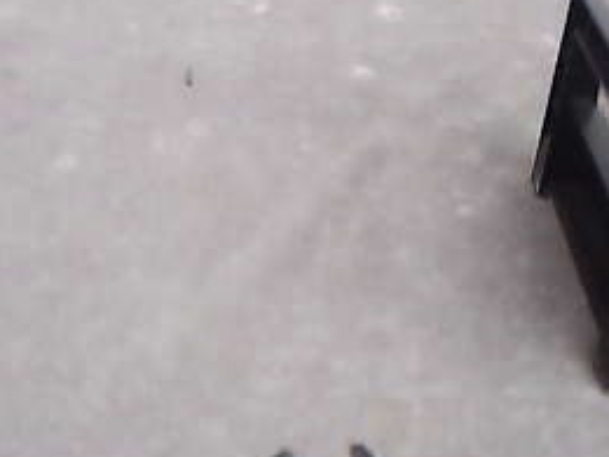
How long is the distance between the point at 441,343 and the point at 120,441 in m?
0.10

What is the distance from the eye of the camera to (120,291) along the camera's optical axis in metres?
0.34

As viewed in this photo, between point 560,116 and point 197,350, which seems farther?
point 560,116

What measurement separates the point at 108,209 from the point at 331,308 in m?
0.09

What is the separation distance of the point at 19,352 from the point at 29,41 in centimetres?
21.6

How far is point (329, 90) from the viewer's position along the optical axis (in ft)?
1.51

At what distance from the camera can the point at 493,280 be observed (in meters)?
0.35

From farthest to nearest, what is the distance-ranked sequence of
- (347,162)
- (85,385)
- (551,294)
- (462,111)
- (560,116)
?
(462,111) > (347,162) > (560,116) > (551,294) > (85,385)

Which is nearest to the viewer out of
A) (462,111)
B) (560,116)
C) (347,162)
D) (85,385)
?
(85,385)

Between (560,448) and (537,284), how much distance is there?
0.245 ft

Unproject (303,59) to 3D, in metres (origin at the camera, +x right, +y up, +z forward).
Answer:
(-0.001, 0.077, 0.484)

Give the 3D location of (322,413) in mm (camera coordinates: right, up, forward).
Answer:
(5, -52, 297)

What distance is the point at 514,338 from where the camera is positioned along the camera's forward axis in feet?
1.08

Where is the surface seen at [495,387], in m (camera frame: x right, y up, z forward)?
(0.056, -0.047, 0.309)

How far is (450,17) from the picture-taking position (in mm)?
536

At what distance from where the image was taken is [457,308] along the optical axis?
0.34 meters

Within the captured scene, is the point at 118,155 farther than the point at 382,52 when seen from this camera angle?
No

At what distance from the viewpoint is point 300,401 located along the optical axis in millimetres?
300

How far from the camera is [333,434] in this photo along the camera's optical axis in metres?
0.29

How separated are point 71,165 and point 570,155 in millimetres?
183

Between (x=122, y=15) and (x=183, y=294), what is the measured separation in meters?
0.22

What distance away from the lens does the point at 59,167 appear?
1.301 feet
